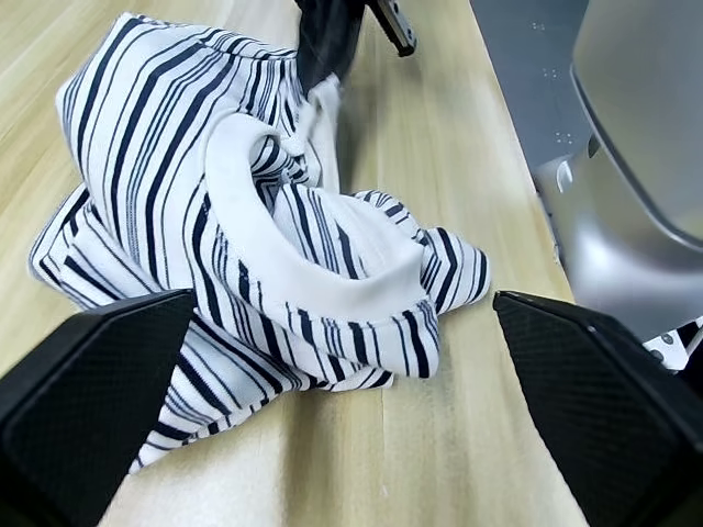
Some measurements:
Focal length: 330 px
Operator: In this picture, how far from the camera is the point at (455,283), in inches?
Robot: It's roughly 6.3in from the lens.
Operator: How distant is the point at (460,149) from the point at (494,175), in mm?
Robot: About 31mm.
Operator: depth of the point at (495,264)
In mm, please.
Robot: Close to 185mm.
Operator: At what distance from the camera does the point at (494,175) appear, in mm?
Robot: Its depth is about 224mm.
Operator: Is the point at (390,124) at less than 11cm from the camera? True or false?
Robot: False.
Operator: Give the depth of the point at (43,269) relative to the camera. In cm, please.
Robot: Its depth is about 15.3cm.
